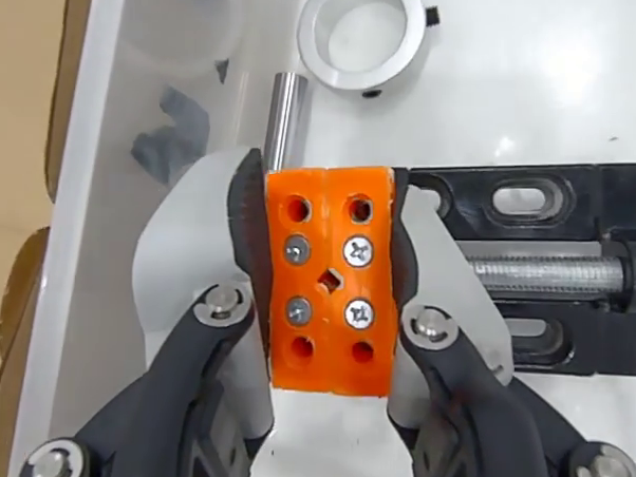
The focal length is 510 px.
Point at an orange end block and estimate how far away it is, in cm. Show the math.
Position in the image: (333, 312)
Endpoints: (330, 169), (335, 393)
Span in the image = √((335 − 330)² + (393 − 169)²) = 224 px
Real span ≈ 5.5 cm
Depth = focal length × real span / span in the image = 510 × 5.5 / 224 = 12.5 cm
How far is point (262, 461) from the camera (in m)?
0.196
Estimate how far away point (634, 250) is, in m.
0.120
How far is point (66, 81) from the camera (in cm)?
13.6
